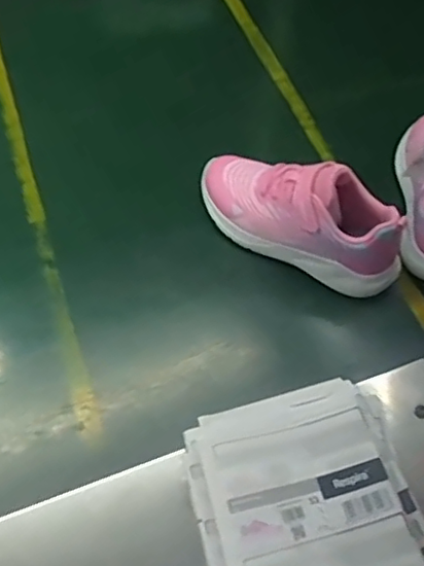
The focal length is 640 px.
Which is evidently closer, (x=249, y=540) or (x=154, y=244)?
(x=249, y=540)

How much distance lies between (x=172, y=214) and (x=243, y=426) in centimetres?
27.9

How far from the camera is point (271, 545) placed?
1.539 ft

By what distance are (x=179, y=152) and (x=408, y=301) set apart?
53.5 cm

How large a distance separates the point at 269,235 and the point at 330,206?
7.3cm

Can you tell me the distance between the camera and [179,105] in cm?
101.6

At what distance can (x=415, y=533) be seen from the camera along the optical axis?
48.3cm

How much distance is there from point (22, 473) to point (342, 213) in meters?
0.40

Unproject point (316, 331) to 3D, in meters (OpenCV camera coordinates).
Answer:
(0.113, 0.053, 0.690)

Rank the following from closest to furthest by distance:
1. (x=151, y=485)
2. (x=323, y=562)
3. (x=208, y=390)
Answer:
(x=323, y=562) < (x=151, y=485) < (x=208, y=390)

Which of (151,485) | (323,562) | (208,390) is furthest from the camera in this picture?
(208,390)

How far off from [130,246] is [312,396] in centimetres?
28.4

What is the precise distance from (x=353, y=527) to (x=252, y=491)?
0.08m

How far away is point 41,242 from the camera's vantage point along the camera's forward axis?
26.92 inches

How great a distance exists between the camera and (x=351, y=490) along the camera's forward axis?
0.49m

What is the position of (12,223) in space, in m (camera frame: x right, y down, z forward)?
(-0.212, -0.063, 0.693)

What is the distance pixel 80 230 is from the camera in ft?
2.47

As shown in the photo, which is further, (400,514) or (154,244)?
(154,244)

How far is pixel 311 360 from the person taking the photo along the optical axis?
0.70 meters

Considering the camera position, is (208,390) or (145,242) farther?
(145,242)

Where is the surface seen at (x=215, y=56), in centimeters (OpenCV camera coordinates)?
(0.6, -33.1, 93.4)

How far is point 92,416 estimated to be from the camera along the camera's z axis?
1.900ft

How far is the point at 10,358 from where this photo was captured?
625 mm
